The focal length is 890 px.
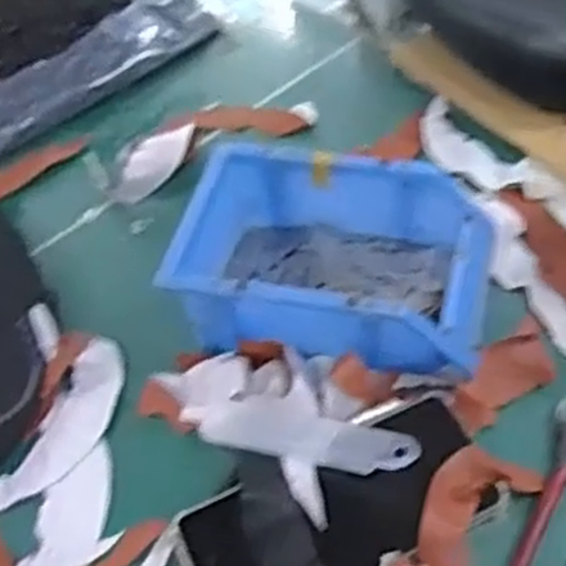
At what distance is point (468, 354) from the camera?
500mm

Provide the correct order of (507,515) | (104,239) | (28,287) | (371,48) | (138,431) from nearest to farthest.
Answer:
(507,515), (138,431), (28,287), (104,239), (371,48)

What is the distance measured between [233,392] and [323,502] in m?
0.094

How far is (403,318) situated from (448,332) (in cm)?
3.9

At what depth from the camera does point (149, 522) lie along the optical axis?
492mm

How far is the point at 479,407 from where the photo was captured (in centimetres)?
50.1

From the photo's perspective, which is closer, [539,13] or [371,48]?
[539,13]

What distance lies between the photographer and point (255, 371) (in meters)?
0.535

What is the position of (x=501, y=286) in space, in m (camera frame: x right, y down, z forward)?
(0.140, 0.002, 0.556)

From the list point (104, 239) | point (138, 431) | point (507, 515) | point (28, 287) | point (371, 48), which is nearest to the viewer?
point (507, 515)

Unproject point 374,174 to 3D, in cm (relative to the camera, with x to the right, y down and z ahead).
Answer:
(5.7, -6.6, 54.4)

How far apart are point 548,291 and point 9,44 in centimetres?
48.0

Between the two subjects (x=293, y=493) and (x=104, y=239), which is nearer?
(x=293, y=493)

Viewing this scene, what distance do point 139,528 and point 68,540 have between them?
3.8 cm

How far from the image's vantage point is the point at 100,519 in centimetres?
50.4

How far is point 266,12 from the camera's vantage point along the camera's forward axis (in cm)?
82.4

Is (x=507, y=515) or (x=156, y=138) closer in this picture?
(x=507, y=515)

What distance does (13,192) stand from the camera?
663 millimetres

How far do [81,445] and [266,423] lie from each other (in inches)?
4.36

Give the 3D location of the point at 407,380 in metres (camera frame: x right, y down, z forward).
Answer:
(0.075, 0.059, 0.530)

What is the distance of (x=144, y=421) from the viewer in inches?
21.08

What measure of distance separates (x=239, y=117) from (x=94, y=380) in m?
0.239

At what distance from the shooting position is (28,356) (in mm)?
562
